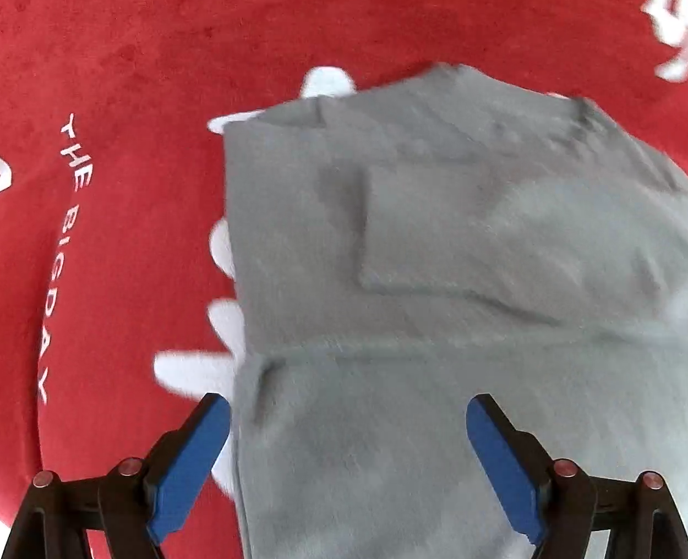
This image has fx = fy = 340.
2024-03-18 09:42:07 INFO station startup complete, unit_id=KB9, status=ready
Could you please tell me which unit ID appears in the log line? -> The unit ID in the log line is KB9.
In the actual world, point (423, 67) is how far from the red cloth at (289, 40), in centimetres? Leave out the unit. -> 10.5
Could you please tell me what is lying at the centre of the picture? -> A folded grey garment
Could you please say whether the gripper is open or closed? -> It is open
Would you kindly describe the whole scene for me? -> A grey piece of clothing lies folded on a red fabric surface decorated with white shapes and some white lettering. Two dark gripper fingers with blue pads reach in from the bottom of the view.
